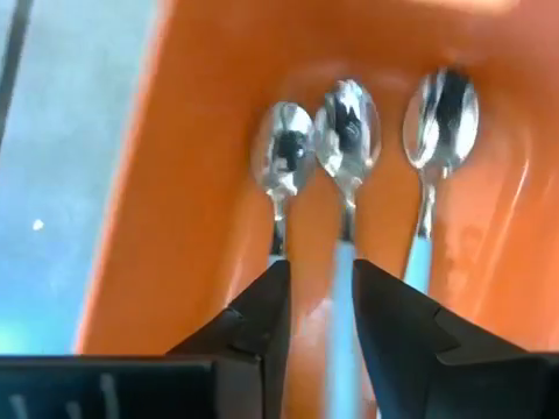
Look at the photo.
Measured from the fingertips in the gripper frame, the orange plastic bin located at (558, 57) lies seven centimetres right, six centimetres up and three centimetres forward.
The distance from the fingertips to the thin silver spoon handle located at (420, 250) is six centimetres.
